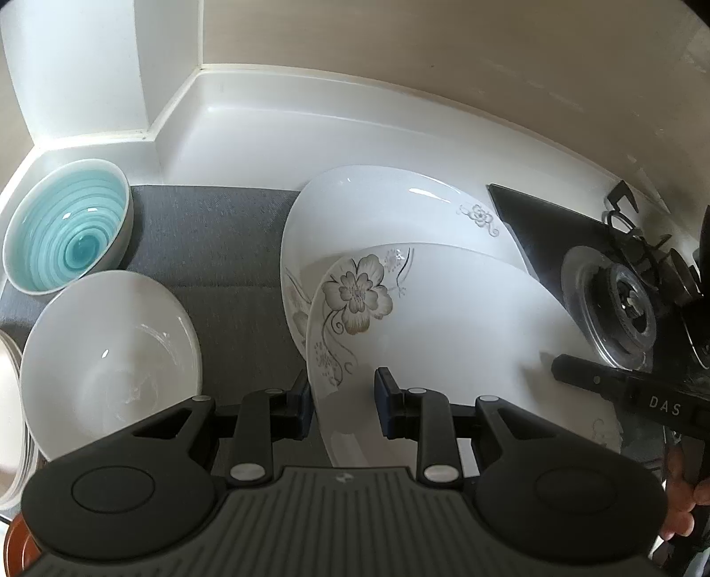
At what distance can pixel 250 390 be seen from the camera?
0.193 meters

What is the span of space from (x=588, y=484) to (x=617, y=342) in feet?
1.114

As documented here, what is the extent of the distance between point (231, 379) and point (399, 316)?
0.110 metres

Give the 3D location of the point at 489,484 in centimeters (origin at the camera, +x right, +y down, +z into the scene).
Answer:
(2.8, 3.7, 5.4)

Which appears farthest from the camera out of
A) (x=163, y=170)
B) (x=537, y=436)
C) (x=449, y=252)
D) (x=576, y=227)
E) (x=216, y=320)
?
(x=576, y=227)

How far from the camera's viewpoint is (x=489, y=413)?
82 mm

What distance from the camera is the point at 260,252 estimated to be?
24.0cm

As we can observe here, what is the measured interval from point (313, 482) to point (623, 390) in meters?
0.206

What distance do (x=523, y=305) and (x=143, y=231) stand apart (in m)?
0.285

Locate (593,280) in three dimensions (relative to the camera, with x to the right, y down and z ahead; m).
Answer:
(0.295, -0.021, 0.323)

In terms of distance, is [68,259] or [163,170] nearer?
[68,259]

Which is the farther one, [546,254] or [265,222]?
[546,254]

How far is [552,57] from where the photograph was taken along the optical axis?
0.890ft

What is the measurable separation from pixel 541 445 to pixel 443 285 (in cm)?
12.9

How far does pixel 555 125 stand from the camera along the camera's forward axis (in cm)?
36.5

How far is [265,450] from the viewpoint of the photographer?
0.070 meters

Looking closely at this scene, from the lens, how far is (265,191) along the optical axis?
0.880 ft

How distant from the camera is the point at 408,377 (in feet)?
0.542

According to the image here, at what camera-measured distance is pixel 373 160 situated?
13.07 inches

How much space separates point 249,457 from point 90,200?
0.250m

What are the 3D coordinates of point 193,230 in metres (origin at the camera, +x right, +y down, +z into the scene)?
(-0.123, -0.053, 0.235)

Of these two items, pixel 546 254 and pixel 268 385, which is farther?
pixel 546 254

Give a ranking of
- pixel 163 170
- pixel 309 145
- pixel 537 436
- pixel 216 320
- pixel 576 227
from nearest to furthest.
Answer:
1. pixel 537 436
2. pixel 216 320
3. pixel 163 170
4. pixel 309 145
5. pixel 576 227
